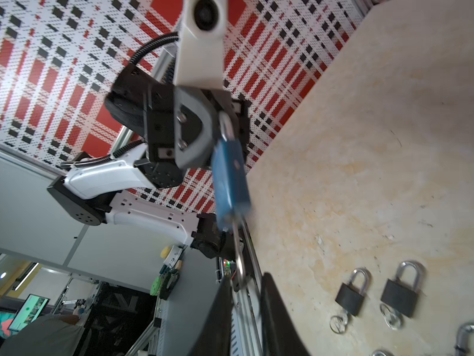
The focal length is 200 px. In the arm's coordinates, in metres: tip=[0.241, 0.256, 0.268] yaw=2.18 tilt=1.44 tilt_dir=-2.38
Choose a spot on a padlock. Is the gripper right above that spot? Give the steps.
Padlock: at (399, 296)
Going straight down, the gripper lands: below the picture
Offset right in the picture: about 0.007 m
Offset up in the picture: about 0.060 m
Picture right, in the arm's axes = (cos(yaw), sin(yaw)) = (cos(2.18), sin(2.18)) = (-0.572, 0.820)
Picture up, in the arm's axes = (-sin(yaw), cos(yaw)) = (-0.820, -0.572)
Move = offset right * picture right + offset up * picture up = 0.007 * (-0.572, 0.820) + 0.060 * (-0.820, -0.572) = (-0.053, -0.029) m
New position = tip + move = (0.241, 0.256) + (-0.053, -0.029) = (0.188, 0.227) m
Length of the move = sqrt((-0.053)^2 + (-0.029)^2) = 0.060 m
Lined up (within 0.02 m)? 0.060 >= 0.02, so no
